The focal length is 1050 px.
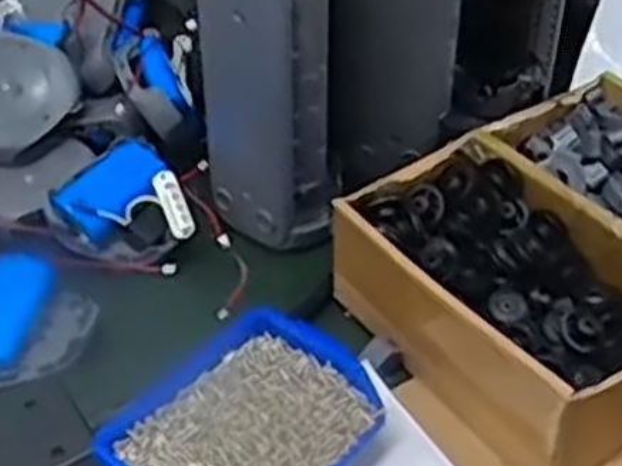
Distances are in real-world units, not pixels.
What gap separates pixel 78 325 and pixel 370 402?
0.163 m

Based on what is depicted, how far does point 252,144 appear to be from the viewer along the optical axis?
57.4cm

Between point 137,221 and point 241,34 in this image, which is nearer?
point 241,34

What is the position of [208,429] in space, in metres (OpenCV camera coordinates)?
(-0.045, 0.086, 0.474)

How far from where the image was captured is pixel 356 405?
481 mm

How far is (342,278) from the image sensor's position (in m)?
0.562

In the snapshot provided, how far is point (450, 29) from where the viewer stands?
0.607 m

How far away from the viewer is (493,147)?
56.9 cm

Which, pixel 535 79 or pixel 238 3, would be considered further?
pixel 535 79

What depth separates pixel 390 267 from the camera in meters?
0.518

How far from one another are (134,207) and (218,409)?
0.159 metres

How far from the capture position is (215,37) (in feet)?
1.792

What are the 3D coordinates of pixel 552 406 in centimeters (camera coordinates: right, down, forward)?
(10.3, 7.4, 45.0)

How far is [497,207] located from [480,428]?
0.119 m

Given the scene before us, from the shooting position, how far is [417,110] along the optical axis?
0.626m

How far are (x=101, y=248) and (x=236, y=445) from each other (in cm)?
17.6

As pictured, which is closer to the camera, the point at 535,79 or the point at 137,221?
the point at 137,221

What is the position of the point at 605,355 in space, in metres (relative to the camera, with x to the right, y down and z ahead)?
(0.141, 0.058, 0.501)

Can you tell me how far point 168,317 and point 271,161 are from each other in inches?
3.94

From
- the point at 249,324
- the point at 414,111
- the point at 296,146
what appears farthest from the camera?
the point at 414,111

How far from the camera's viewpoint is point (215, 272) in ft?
1.960

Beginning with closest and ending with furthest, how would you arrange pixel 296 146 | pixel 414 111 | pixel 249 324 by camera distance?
pixel 249 324 < pixel 296 146 < pixel 414 111

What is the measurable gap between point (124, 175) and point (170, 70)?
0.254 ft
